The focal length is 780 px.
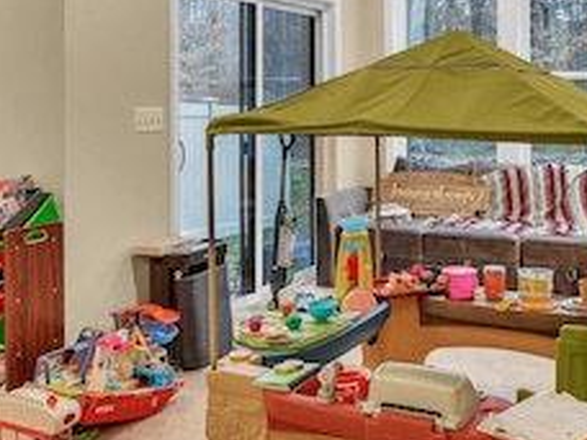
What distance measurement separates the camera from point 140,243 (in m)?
3.82

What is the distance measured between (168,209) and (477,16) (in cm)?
284

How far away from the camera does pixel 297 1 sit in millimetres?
5081

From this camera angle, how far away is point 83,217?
11.5 feet

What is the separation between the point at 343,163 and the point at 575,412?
3848 millimetres

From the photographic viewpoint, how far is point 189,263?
12.5ft

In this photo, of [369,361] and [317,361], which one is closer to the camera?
[317,361]

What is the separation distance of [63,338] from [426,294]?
5.18ft

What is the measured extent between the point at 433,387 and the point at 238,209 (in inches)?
116

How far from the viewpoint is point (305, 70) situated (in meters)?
5.42

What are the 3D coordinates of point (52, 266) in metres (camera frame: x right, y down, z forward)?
(-0.99, 0.17, 3.43)

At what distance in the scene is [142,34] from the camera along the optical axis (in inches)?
147

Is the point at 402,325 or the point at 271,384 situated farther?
the point at 402,325

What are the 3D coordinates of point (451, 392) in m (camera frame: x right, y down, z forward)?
(0.40, 0.41, 1.96)

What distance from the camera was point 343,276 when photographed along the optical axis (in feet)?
11.1

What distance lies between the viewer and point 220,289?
4.07m

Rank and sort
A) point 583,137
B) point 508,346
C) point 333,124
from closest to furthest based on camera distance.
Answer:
1. point 583,137
2. point 333,124
3. point 508,346

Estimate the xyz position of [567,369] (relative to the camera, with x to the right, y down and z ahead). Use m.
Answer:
(0.86, 0.45, 2.43)

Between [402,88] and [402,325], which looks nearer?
[402,88]

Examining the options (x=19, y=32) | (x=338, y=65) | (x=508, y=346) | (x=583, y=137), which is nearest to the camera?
(x=583, y=137)

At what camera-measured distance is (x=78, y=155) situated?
346 centimetres

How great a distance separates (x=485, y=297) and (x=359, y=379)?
2.78 ft

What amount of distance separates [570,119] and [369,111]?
50 cm
